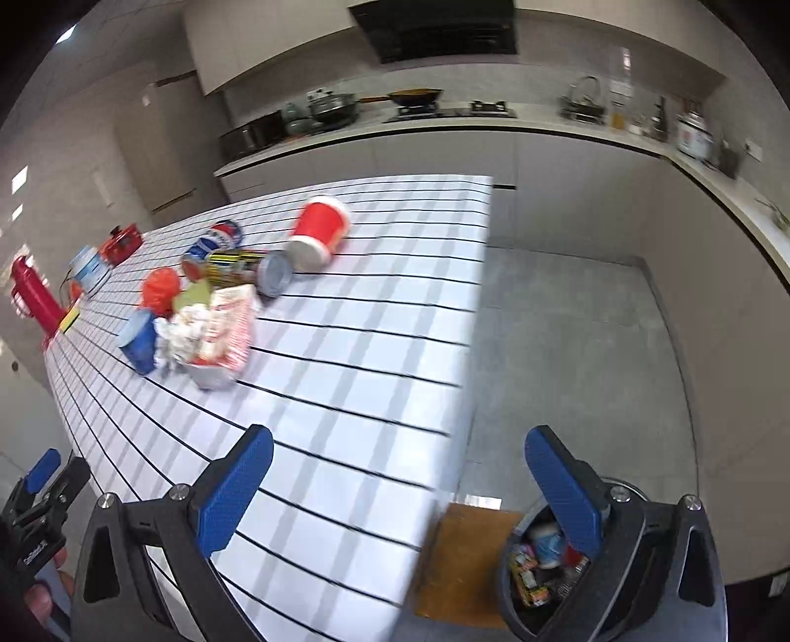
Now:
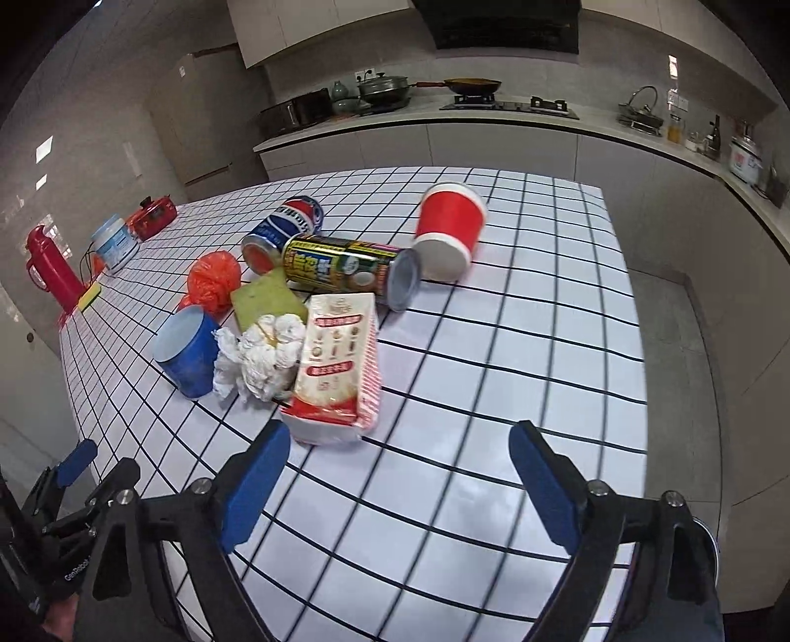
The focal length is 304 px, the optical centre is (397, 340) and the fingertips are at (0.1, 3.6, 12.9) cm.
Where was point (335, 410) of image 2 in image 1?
[216, 360]
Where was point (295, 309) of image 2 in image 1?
[204, 301]
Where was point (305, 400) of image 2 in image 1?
[203, 358]
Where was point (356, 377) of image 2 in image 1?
[229, 337]
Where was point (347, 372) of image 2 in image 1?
[225, 335]
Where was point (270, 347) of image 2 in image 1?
[185, 326]
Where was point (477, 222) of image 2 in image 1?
[336, 223]
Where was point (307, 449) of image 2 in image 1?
[205, 392]
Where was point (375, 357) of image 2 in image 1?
[247, 326]
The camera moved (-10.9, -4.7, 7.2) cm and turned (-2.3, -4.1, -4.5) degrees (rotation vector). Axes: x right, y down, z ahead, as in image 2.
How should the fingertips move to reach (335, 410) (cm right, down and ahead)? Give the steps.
Match in image 1: (216, 360)
Lens distortion: too large to triangulate
Depth by eye ≈ 18.3 cm
Right of the camera ≈ -3.9 cm
Down from the camera ≈ 4.3 cm
Offset = (right, down, depth) - fingertips = (-3.9, 4.3, 18.3) - (0.1, 3.6, 12.9) = (-4.0, 0.7, 5.4) cm
Between the fingers? no
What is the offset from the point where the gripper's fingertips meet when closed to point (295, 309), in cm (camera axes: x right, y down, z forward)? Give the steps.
Match in image 1: (204, 301)
Lens distortion: too large to triangulate
Depth by eye ≈ 25.2 cm
Right of the camera ≈ -8.9 cm
Down from the camera ≈ -2.7 cm
Offset = (right, down, depth) - fingertips = (-8.9, -2.7, 25.2) - (0.1, 3.6, 12.9) = (-9.0, -6.3, 12.3) cm
Between the fingers? no
